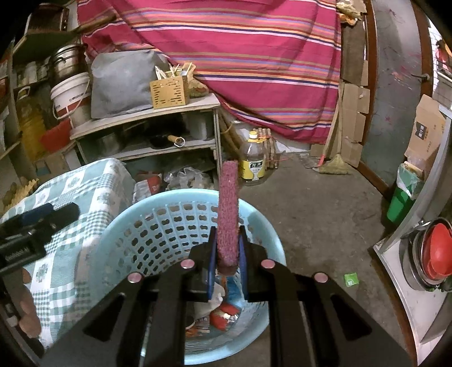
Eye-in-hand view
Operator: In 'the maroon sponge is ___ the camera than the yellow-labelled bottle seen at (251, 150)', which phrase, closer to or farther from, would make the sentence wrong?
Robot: farther from
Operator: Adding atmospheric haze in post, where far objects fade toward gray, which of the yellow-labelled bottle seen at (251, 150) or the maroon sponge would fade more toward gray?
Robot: the yellow-labelled bottle
